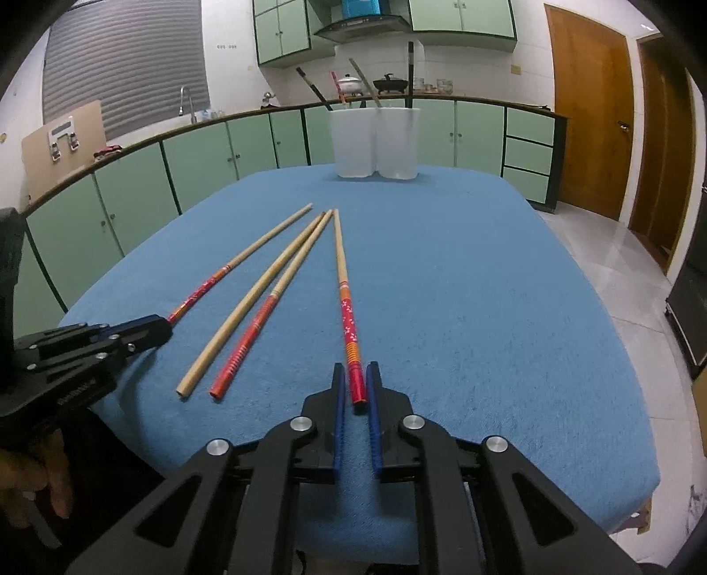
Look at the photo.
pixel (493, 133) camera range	1471 mm
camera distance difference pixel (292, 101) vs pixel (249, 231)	2094 mm
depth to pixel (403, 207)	308 mm
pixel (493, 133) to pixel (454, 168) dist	1569 mm
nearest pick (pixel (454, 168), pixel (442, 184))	pixel (442, 184)
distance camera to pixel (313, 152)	2192 mm
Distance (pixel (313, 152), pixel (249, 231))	2299 mm
